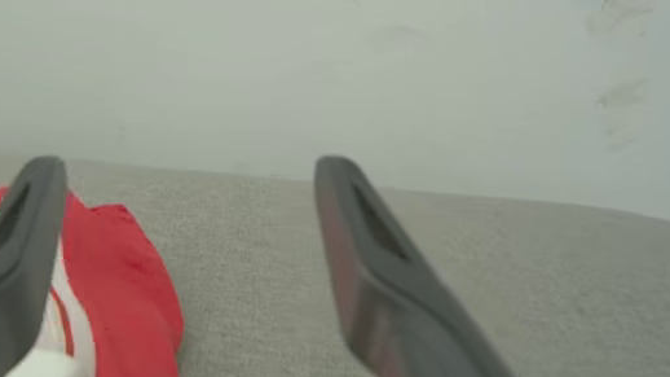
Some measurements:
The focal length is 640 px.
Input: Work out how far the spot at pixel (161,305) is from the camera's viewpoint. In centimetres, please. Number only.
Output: 27.7
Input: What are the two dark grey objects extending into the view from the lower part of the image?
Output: The fingers of a gripper.
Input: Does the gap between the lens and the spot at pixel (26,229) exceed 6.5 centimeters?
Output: yes
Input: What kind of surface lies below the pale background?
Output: It is a grey surface with a woven, fabric-like texture.
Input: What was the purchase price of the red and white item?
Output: That cannot be determined from the photo.
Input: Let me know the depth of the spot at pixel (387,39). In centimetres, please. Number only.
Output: 62.6
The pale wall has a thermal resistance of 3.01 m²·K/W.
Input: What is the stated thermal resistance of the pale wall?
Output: 3.01 m²·K/W.
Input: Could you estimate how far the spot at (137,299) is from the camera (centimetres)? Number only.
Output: 26.5
